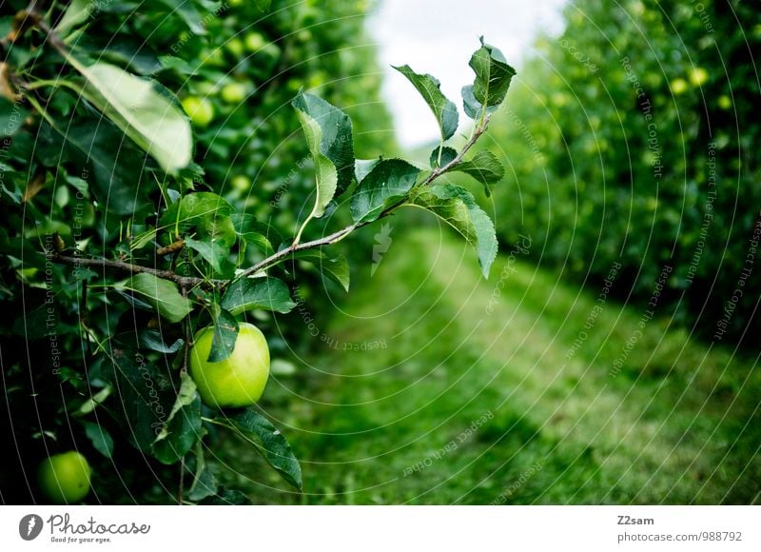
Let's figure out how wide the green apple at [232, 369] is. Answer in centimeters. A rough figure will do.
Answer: 7 cm
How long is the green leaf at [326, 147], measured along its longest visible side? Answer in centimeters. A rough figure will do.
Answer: 10 cm
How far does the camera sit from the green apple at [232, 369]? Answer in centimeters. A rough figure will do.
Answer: 67 cm
